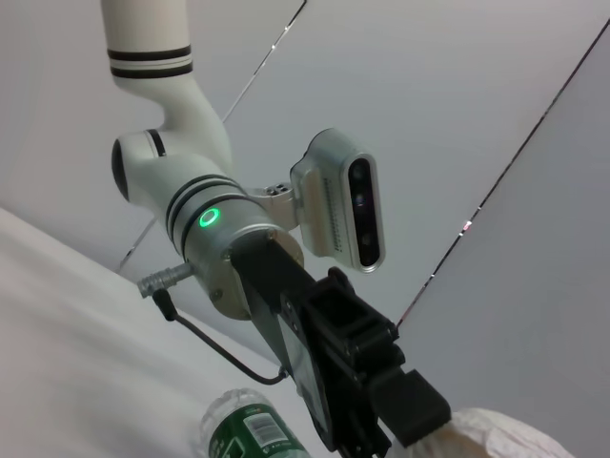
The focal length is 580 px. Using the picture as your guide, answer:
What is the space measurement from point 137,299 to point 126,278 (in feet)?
0.299

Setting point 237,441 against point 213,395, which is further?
point 213,395

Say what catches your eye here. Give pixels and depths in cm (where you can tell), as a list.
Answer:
- bottle [247,429]: 40.5 cm
- paper ball [505,435]

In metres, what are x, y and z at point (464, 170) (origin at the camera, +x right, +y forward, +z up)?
(0.237, 0.897, 0.093)

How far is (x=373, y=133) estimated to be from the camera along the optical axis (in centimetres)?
84.8

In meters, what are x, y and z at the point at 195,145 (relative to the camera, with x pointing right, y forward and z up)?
(-0.091, 0.457, 0.067)

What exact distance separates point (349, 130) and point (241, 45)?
19.0cm

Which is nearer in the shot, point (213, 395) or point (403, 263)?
point (213, 395)

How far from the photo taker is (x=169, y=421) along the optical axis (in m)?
0.462

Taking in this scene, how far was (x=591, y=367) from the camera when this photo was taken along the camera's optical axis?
2.041 feet

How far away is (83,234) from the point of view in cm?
77.0

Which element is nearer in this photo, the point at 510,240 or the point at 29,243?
the point at 29,243

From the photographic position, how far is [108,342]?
0.534 meters

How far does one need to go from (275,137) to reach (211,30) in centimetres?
16.3

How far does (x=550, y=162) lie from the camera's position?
849 millimetres

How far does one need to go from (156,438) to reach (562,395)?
0.436 m

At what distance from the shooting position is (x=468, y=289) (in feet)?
2.740

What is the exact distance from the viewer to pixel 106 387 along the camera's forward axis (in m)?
0.448
